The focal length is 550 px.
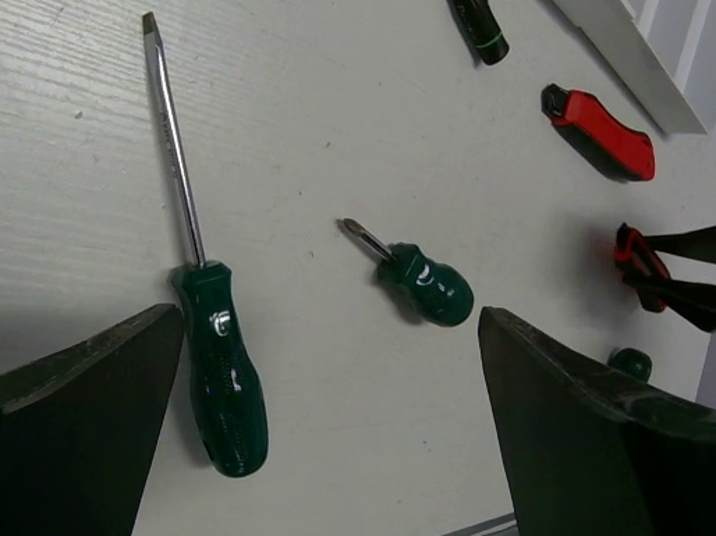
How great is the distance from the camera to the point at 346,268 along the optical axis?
293 millimetres

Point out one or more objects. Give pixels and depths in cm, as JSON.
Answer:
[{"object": "green screwdriver", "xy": [220, 379], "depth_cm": 22.7}]

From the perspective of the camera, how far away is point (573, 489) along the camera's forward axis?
0.292 feet

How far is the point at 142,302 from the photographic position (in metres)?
0.23

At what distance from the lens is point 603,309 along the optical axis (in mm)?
499

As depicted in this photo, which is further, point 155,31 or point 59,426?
point 155,31

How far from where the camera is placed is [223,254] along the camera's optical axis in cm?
24.5

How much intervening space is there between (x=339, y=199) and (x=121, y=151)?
4.32 inches

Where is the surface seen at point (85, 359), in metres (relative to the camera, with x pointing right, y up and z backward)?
(-0.051, -0.017, -0.102)

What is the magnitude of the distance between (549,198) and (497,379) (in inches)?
11.99

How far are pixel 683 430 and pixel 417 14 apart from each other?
0.899ft

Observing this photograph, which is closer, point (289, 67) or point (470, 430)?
point (289, 67)

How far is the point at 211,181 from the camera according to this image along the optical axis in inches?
9.25

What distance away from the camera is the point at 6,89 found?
0.593ft

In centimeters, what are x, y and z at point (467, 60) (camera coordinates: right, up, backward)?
(6.5, 12.3, -32.3)

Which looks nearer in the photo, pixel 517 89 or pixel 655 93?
pixel 517 89

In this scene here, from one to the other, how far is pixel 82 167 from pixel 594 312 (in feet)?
1.41

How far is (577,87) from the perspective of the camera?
404mm
